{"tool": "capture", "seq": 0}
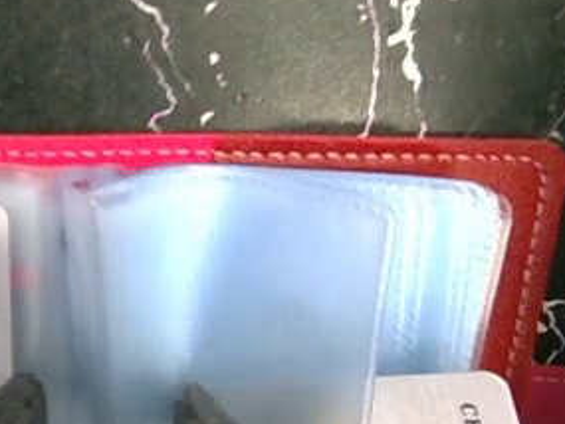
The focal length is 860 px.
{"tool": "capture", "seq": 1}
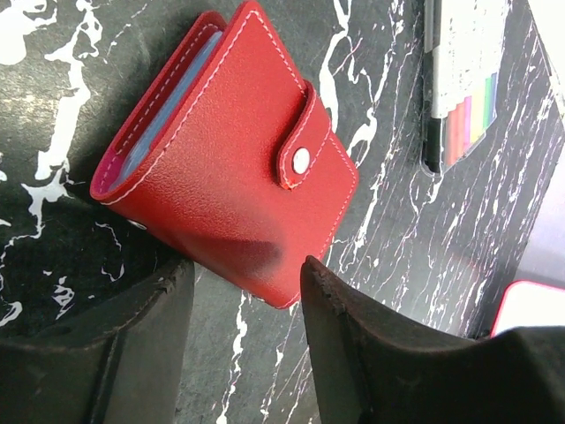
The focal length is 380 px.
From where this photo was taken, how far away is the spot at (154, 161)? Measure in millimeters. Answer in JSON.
{"value_mm": 101}
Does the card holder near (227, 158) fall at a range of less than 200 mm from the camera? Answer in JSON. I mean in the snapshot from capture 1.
{"value": true}
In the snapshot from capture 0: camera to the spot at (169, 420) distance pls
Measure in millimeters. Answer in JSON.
{"value_mm": 141}
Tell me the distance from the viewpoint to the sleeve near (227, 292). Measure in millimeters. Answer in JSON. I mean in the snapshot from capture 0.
{"value_mm": 138}
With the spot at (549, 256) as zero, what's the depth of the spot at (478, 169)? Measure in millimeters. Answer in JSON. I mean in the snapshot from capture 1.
{"value_mm": -352}
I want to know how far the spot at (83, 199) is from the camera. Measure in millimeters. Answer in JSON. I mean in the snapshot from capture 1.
{"value_mm": 112}
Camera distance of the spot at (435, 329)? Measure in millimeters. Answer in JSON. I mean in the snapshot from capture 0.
{"value_mm": 153}
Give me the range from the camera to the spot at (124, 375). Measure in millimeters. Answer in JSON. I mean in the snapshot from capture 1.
{"value_mm": 69}
